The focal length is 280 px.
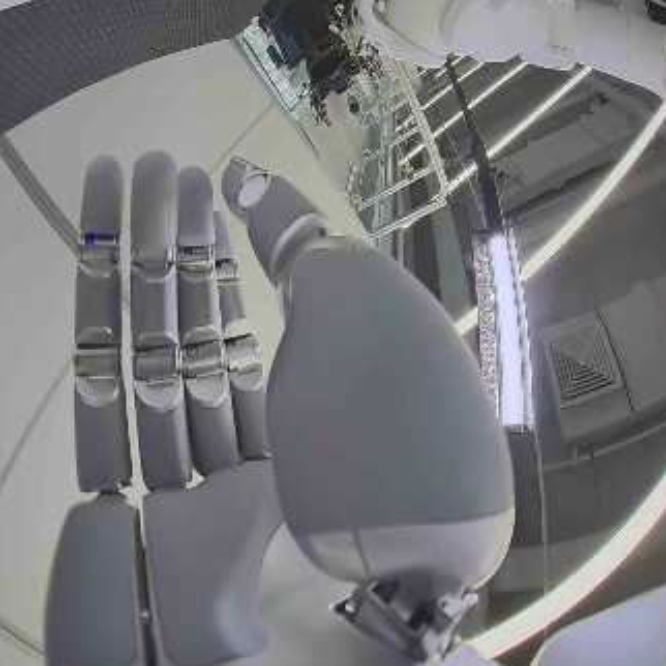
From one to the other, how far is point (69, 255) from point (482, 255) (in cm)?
139.9

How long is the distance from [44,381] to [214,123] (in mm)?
1099

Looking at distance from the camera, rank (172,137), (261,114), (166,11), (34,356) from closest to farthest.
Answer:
1. (166,11)
2. (34,356)
3. (172,137)
4. (261,114)

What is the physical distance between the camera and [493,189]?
62.8 centimetres

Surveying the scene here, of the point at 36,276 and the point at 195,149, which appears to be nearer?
the point at 36,276

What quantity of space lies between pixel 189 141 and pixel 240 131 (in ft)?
0.813

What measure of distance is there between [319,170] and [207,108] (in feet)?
2.034

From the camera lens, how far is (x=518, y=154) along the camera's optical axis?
116.34 inches

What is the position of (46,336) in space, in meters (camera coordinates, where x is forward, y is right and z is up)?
(0.660, -1.006, -0.042)

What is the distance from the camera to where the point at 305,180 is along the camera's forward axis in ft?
4.315

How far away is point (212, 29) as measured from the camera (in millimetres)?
386

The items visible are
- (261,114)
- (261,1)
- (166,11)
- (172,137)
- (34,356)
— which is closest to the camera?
(166,11)

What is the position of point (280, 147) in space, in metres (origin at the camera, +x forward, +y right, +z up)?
(1.220, -0.240, 0.718)

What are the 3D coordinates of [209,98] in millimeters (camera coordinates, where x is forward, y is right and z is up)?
(980, -525, 835)

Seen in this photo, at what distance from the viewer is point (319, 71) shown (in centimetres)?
160.9

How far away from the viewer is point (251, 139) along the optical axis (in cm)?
112.1

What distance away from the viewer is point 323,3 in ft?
4.066

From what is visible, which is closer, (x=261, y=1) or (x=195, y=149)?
(x=261, y=1)

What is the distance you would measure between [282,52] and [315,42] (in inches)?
11.01

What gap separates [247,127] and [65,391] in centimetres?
119.2

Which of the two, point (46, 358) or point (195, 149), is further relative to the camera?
point (195, 149)

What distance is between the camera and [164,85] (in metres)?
0.848

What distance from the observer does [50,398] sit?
2.162 feet
